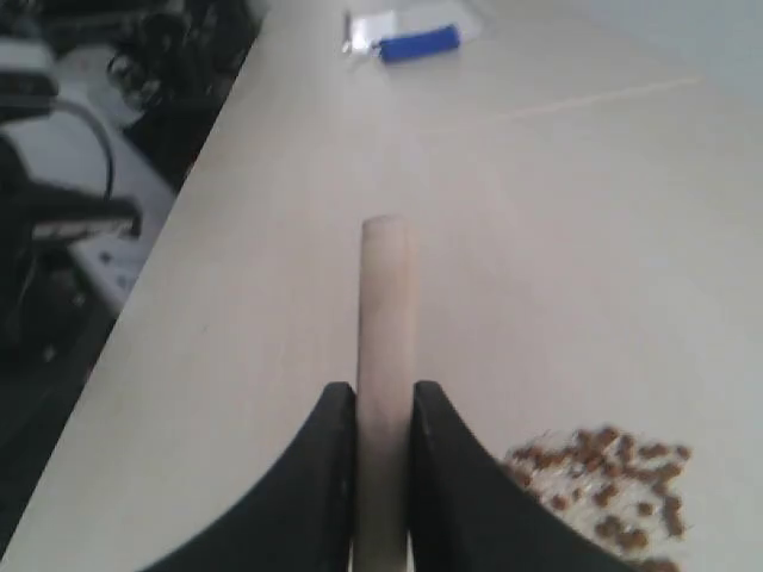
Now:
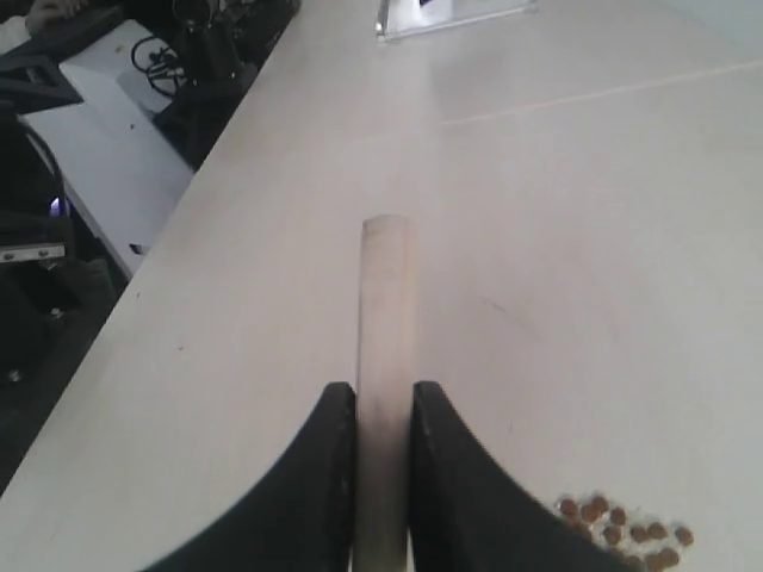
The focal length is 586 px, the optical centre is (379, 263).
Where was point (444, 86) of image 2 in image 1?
[419, 97]
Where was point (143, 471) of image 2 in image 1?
[186, 439]
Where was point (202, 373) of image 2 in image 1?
[227, 353]
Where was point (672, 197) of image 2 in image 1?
[640, 187]
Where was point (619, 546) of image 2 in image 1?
[630, 463]
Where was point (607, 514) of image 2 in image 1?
[618, 439]
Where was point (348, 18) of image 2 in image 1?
[315, 36]
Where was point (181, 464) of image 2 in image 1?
[223, 430]
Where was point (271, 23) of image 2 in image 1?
[237, 40]
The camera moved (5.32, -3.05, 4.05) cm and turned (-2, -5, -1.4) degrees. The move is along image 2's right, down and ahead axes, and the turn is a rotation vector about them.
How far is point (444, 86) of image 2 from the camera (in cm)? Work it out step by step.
Match in image 1: (419, 97)
Lens distortion: small
With the camera's turn undone = (419, 97) rotated by (2, 5, 1.4) degrees = (476, 75)
Shift in x = 476 − 444 = 32 px
Pixels from centre = 476 − 379 = 97 px
Depth = (focal length × move right − pixels from centre × move ahead) ÷ shift = (586 × 5.32 − 97 × 4.05) ÷ 32 = (3117.52 − 392.85) ÷ 32 = 2724.67 ÷ 32 = 85.1 cm
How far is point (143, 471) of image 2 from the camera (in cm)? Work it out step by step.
Match in image 1: (186, 439)
Lens distortion: small
With the camera's turn undone = (186, 439) rotated by (2, 5, 1.4) degrees = (239, 409)
Shift in x = 239 − 143 = 96 px
Pixels from centre = 239 − 379 = -140 px
Depth = (focal length × move right − pixels from centre × move ahead) ÷ shift = (586 × 5.32 − (-140) × 4.05) ÷ 96 = (3117.52 − (-567)) ÷ 96 = 3684.52 ÷ 96 = 38.4 cm
